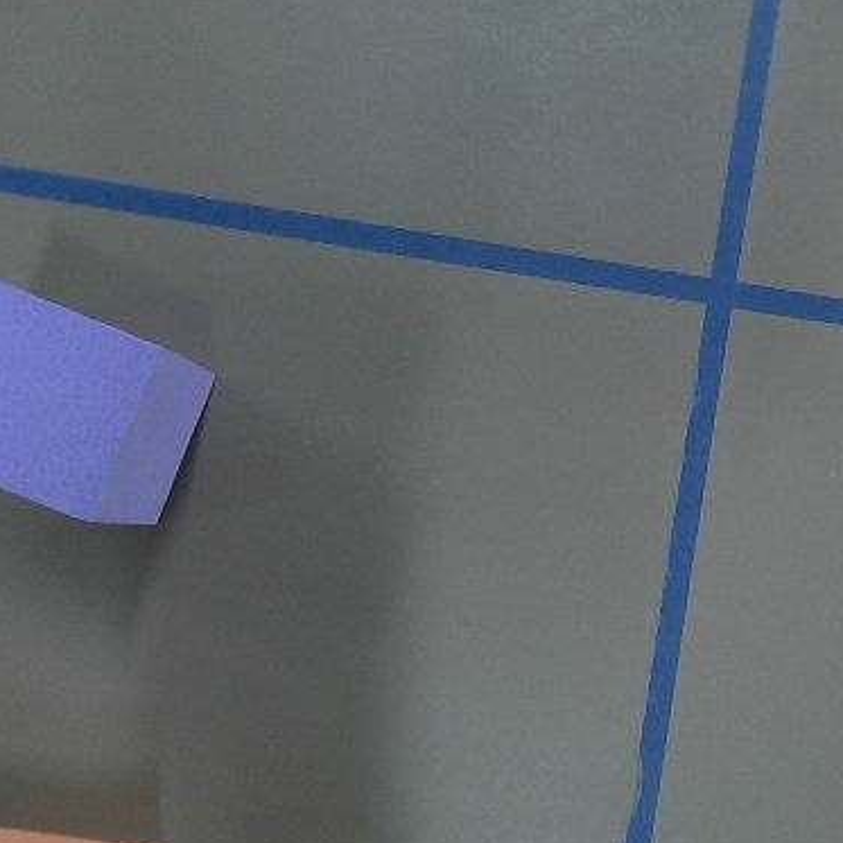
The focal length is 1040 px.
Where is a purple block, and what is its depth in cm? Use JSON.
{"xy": [57, 407], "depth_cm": 33.0}
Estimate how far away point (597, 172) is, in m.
0.401
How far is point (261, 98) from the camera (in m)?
0.393
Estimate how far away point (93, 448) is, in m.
0.331
